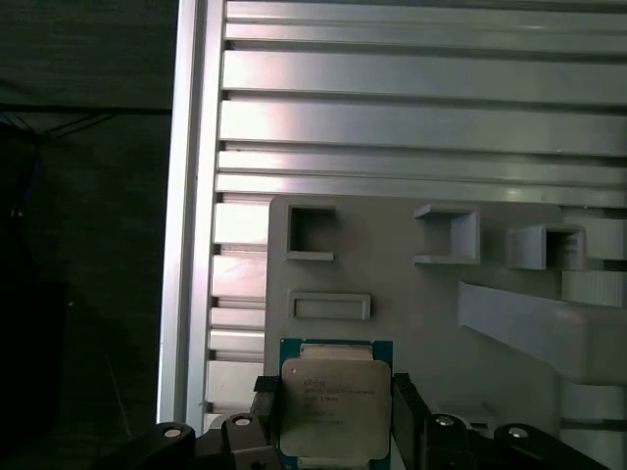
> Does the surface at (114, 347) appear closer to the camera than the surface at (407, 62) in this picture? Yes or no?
no
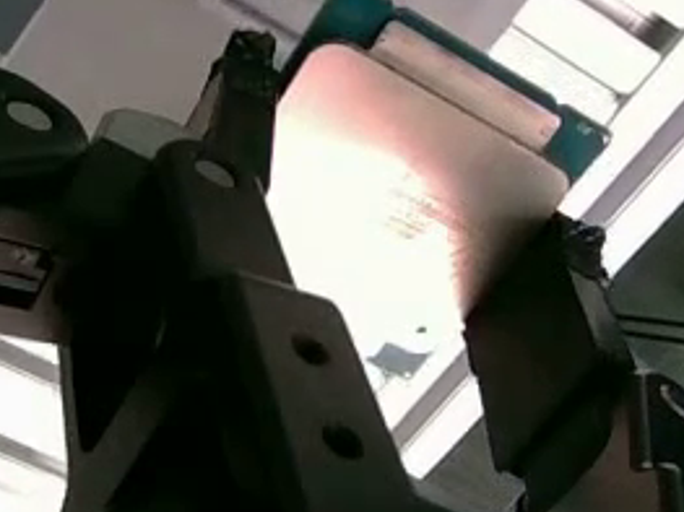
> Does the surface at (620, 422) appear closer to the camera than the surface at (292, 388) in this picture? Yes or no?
no
